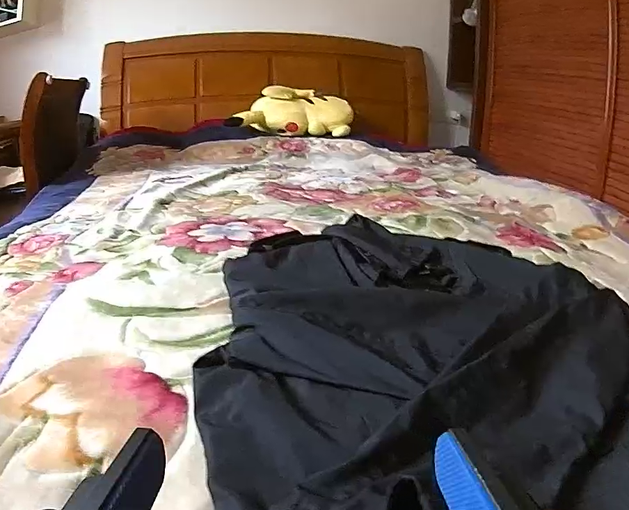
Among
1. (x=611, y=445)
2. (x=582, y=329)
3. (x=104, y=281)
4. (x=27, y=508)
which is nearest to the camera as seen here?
(x=27, y=508)

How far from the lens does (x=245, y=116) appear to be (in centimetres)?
146.3

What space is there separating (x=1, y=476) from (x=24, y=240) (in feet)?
1.729

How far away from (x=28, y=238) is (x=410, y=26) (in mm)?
1764

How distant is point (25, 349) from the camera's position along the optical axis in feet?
1.016

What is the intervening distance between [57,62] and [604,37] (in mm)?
1980

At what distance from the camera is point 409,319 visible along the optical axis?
36.2 centimetres

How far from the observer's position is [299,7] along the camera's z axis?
1627 millimetres

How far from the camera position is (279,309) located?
1.153 feet

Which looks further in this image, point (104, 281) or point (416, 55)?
point (416, 55)

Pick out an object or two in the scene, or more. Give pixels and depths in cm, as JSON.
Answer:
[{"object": "black garment", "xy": [401, 360], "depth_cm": 30.9}, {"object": "floral bedspread", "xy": [87, 360], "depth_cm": 30.4}, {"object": "headboard", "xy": [264, 82], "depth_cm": 162.4}, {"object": "yellow plush toy", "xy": [299, 114], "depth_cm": 150.3}]

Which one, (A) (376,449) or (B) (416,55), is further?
(B) (416,55)

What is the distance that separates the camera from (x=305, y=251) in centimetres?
47.9

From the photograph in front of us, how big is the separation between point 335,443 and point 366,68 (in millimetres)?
1743

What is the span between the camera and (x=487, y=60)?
146.1 cm

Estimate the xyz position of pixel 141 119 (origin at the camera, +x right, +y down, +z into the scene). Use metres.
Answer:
(-0.672, -0.564, 1.558)

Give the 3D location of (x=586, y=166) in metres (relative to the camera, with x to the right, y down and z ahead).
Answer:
(0.776, -0.286, 1.040)

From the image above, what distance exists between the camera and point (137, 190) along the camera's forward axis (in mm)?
911
